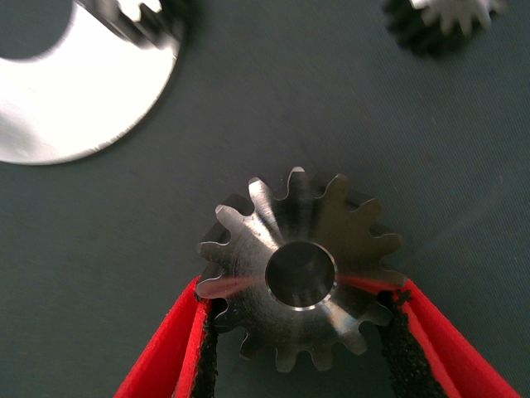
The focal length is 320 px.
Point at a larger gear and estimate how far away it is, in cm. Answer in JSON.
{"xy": [302, 269], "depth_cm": 7.5}
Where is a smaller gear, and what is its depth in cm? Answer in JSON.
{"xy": [447, 21], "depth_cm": 12.3}
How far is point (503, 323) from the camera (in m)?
0.161
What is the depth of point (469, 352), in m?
0.062
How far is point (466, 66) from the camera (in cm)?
14.3
